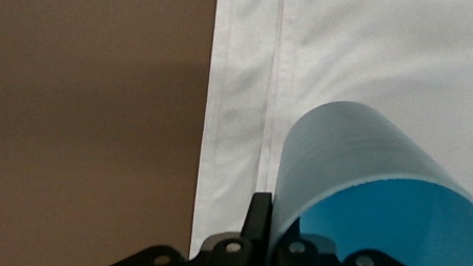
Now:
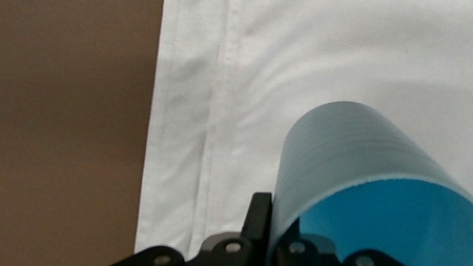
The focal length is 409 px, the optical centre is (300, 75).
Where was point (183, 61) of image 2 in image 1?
[236, 74]
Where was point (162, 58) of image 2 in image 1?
[214, 72]
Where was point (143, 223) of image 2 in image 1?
[197, 240]
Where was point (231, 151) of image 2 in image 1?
hidden
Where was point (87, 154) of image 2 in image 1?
[140, 171]
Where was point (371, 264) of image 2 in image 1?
on the gripper
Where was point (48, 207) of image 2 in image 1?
[101, 226]
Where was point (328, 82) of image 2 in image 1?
[386, 92]
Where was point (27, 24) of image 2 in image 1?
[77, 41]
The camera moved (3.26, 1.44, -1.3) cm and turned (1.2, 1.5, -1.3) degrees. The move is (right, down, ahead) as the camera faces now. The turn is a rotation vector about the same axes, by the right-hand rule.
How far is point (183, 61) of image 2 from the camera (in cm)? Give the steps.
Same point in image 1: (236, 74)
Lens distortion: small
Corrected for the turn = (236, 74) rotated by (-1.2, -1.5, 1.3) degrees = (225, 81)
Shift in x = 225 - 183 = 42 px
Pixels from centre = 225 - 300 = -75 px
Depth = (focal length * move right - pixels from centre * move ahead) / shift = (409 * 3.26 - (-75) * (-1.3)) / 42 = (1333.34 - 97.5) / 42 = 1235.84 / 42 = 29.4 cm
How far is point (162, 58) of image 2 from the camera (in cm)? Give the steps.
Same point in image 1: (214, 72)
Lens distortion: small
Corrected for the turn = (214, 72) rotated by (-1.2, -1.5, 1.3) degrees = (203, 78)
Shift in x = 203 - 162 = 41 px
Pixels from centre = 203 - 300 = -97 px
Depth = (focal length * move right - pixels from centre * move ahead) / shift = (409 * 3.26 - (-97) * (-1.3)) / 41 = (1333.34 - 126.1) / 41 = 1207.24 / 41 = 29.4 cm
